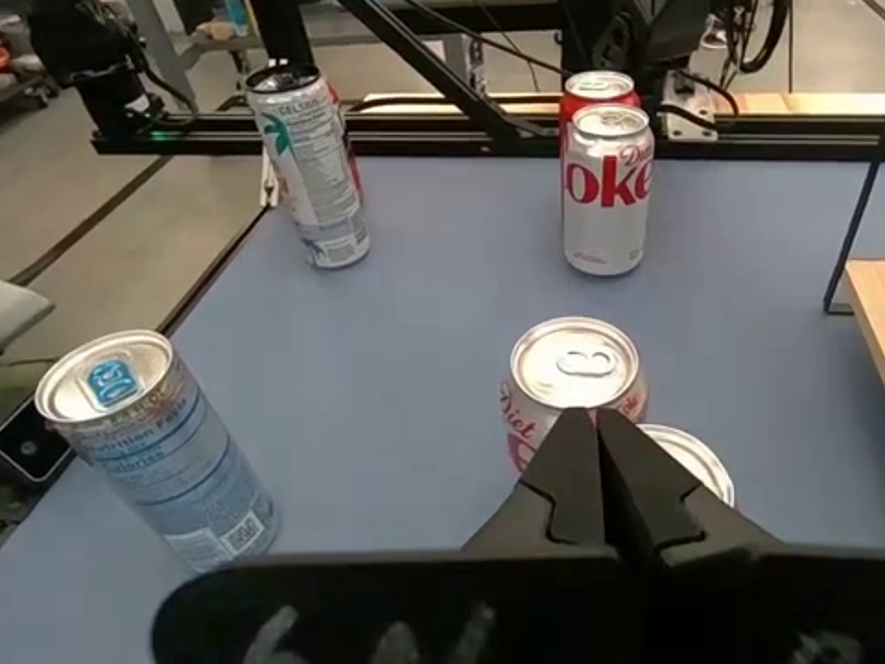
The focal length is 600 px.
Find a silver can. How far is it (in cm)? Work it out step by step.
Pixel: (574, 356)
Endpoints: (502, 409), (637, 351)
Size in the image = sqrt((637 - 502)^2 + (409 - 351)^2) = 147 px
Actual size ≈ 6.3 cm
Depth = focal length * actual size / size in the image = 600 * 6.3 / 147 = 25.7 cm
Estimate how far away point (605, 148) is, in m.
0.413
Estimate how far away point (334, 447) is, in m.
0.381
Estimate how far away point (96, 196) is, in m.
2.449
